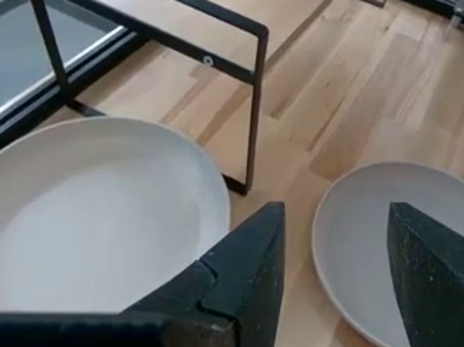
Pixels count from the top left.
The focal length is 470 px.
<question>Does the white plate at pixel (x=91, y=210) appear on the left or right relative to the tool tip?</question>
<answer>Left.</answer>
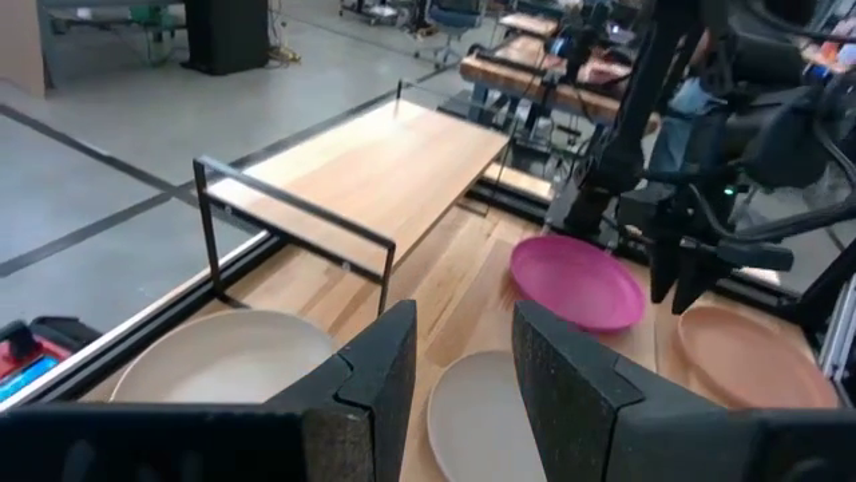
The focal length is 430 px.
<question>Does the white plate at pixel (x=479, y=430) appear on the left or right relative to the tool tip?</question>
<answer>Right.</answer>
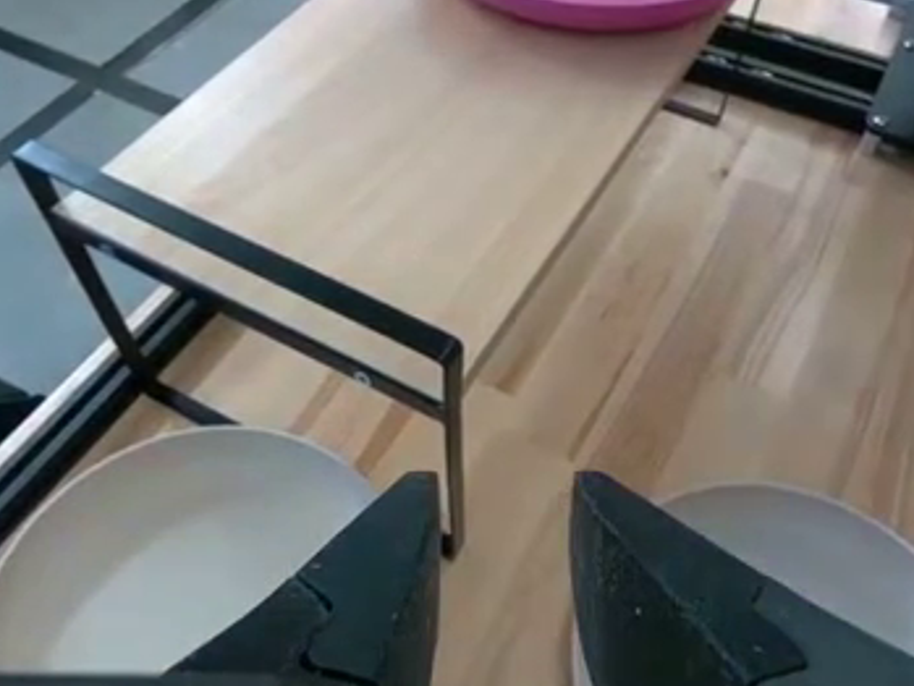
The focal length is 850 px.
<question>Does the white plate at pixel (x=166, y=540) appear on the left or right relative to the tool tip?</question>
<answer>Left.</answer>
